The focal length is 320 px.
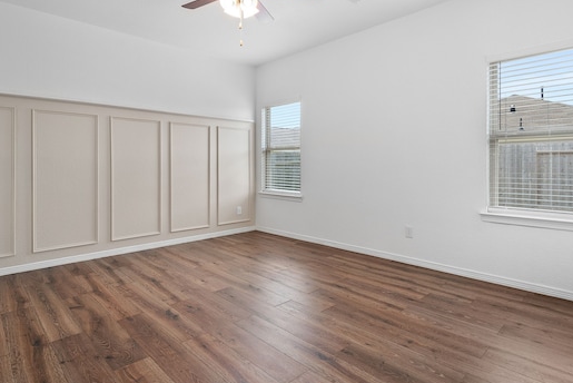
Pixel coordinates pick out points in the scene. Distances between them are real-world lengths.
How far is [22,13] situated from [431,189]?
484 cm

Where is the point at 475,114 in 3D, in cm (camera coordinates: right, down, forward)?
(187, -77, 324)

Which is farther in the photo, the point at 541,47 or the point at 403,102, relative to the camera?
the point at 403,102

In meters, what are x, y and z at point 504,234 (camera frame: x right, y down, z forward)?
(2.04, 0.39, 3.14)

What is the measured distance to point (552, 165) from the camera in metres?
2.91

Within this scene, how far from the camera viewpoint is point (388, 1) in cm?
332

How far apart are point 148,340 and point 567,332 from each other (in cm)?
285

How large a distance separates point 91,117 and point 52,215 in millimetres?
1230

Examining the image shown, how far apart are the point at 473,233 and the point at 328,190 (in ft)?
6.02

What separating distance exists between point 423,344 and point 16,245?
399cm

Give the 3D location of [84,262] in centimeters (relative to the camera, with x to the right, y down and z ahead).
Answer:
(-243, 84, 385)

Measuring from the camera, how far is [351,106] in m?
4.26

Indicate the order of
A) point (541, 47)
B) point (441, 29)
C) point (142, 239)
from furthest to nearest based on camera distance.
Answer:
point (142, 239)
point (441, 29)
point (541, 47)

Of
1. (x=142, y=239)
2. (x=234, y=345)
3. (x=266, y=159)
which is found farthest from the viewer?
(x=266, y=159)

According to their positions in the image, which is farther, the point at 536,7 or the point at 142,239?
the point at 142,239

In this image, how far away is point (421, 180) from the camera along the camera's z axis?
3667 mm

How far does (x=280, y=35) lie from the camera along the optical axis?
4131 millimetres

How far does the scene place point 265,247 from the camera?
14.9 ft

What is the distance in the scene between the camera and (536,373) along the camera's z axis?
1.90 meters

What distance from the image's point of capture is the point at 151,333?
2255mm

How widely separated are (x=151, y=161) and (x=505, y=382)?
4.22 m

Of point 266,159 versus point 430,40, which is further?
point 266,159

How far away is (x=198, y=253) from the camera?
4248 millimetres
